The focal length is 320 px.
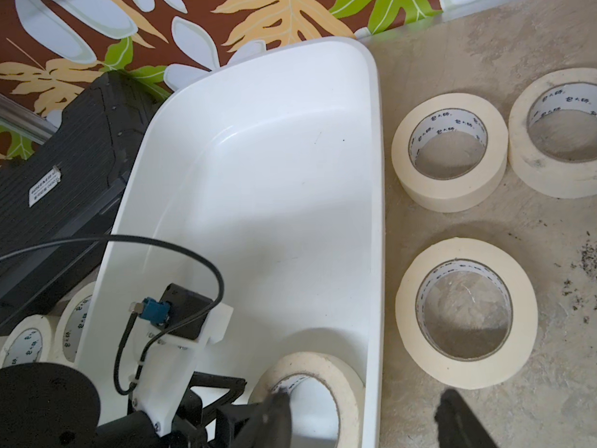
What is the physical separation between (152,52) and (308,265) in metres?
0.462

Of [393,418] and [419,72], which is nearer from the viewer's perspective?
[393,418]

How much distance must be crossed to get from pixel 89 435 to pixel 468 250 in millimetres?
280

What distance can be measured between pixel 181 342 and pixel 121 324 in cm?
19.8

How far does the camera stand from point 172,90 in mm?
683

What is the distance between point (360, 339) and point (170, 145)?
0.359 meters

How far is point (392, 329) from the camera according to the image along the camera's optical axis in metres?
0.314

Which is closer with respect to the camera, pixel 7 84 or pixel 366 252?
pixel 366 252

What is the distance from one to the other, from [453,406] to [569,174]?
0.890 feet

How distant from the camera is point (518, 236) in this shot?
28.1 cm

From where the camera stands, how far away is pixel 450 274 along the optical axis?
0.302m

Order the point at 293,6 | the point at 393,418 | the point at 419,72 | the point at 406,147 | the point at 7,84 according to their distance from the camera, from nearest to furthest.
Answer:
1. the point at 393,418
2. the point at 406,147
3. the point at 419,72
4. the point at 293,6
5. the point at 7,84

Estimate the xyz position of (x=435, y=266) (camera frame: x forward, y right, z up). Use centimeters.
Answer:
(27.8, 12.6, -3.7)

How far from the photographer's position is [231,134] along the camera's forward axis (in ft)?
1.699

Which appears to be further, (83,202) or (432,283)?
(83,202)

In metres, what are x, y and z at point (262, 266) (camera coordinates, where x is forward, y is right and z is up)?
(0.418, -0.040, -0.049)

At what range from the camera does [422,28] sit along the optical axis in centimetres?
43.0

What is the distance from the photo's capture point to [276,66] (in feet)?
1.383

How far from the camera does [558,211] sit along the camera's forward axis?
0.883 ft

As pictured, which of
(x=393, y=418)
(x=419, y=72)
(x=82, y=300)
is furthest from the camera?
(x=82, y=300)

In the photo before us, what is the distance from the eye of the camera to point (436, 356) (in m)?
0.254

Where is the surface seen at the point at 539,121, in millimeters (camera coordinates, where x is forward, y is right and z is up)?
(306, 258, 103)

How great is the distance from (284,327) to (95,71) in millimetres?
584
